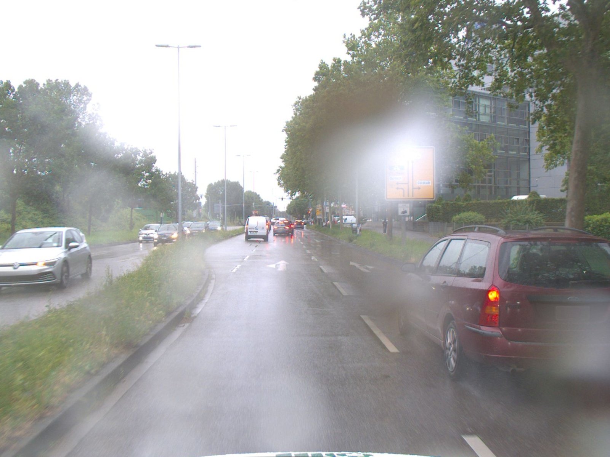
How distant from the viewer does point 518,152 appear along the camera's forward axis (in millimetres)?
30905

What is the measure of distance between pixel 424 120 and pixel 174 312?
32001 millimetres

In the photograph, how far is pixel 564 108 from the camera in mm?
17056

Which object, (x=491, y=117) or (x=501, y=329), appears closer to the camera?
(x=501, y=329)

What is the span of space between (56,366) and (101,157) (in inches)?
1928

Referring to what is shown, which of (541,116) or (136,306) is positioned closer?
(136,306)

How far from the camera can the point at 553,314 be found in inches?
196

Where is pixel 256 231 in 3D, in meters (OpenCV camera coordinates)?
(-3.62, 0.22, 46.06)

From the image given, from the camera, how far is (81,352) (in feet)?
18.0

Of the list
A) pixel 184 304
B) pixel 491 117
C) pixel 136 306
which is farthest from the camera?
pixel 491 117

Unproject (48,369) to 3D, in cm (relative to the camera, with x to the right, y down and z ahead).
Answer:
(-208, 109, 495)

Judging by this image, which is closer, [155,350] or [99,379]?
[99,379]

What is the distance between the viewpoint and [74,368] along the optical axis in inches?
212

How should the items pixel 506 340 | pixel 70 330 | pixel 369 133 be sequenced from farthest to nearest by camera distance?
pixel 369 133 > pixel 70 330 > pixel 506 340

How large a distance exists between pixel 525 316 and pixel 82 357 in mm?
3838

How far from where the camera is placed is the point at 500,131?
31.1 m

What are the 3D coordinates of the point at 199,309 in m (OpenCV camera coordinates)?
(-1.92, 1.39, 11.15)

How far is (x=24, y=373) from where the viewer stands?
4.81 meters

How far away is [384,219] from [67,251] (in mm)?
19853

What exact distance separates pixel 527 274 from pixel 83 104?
6496 cm

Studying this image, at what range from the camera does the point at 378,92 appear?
35337mm

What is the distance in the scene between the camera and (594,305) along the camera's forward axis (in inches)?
198

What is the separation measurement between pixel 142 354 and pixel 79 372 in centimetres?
148
